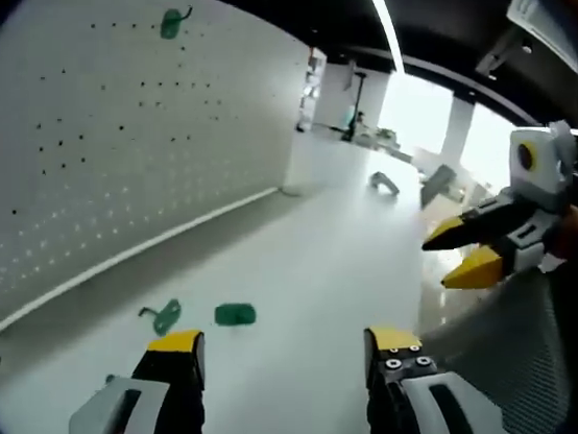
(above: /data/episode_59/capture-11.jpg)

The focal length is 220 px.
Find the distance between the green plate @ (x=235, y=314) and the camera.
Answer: I'd estimate 21.2cm.
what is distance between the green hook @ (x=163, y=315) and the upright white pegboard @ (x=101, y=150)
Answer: It comes to 19.6cm.
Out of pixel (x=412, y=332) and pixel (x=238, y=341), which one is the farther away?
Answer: Pixel (x=412, y=332).
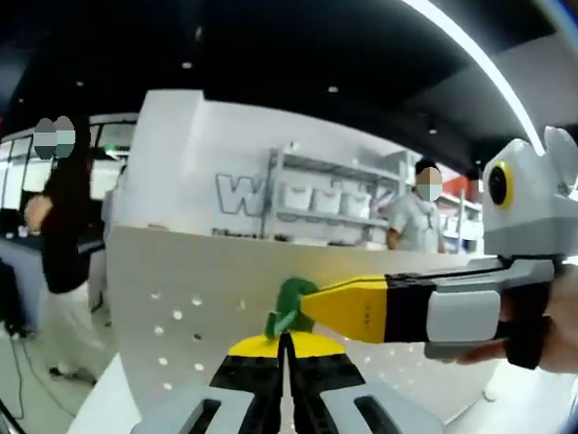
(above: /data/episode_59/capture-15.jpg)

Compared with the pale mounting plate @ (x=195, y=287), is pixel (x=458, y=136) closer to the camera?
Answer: no
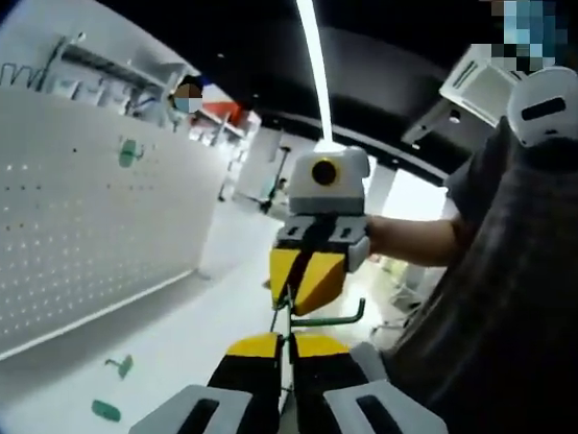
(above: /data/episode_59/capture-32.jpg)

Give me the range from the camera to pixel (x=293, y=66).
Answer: About 272.6cm.
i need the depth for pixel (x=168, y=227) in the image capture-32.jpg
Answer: That's 45.5cm.
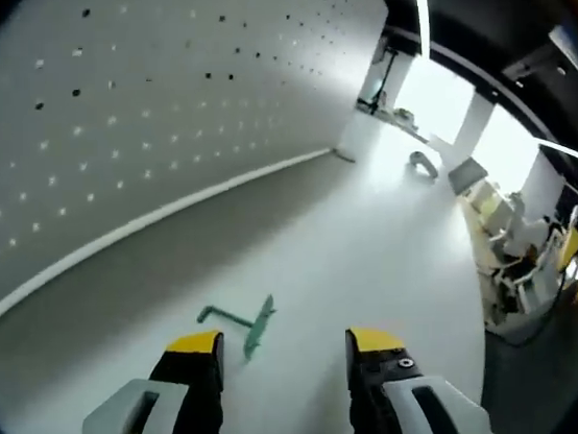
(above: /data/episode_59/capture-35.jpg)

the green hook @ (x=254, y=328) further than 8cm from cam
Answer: yes
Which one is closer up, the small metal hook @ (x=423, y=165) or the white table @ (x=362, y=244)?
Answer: It looks like the white table is nearer.
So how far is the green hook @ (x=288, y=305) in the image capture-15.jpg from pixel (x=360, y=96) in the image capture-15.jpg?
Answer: Roughly 263.5cm in a straight line.
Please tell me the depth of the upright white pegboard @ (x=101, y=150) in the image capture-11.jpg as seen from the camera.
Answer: Depth: 17.6cm.
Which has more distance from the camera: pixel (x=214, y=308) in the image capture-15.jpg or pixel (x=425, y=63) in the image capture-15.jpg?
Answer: Pixel (x=425, y=63) in the image capture-15.jpg, I'd say.
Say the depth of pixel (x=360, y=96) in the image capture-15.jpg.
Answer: The depth is 217.6cm.
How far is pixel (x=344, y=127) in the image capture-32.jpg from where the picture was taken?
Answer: That's 474.7cm.
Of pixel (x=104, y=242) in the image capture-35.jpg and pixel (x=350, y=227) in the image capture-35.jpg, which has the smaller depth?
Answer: That would be pixel (x=104, y=242) in the image capture-35.jpg.
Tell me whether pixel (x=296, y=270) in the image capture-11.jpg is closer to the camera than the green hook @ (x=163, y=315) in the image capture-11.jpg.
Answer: no
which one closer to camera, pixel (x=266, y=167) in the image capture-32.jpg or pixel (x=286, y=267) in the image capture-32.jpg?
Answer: That's pixel (x=286, y=267) in the image capture-32.jpg.
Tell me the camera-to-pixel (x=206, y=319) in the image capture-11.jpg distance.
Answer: 20.8cm, roughly.
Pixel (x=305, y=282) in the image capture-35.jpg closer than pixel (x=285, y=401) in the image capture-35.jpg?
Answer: no
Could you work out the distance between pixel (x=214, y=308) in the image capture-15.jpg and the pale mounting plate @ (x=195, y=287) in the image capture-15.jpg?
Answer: About 1.7cm.
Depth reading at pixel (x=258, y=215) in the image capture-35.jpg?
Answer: About 22.7cm.
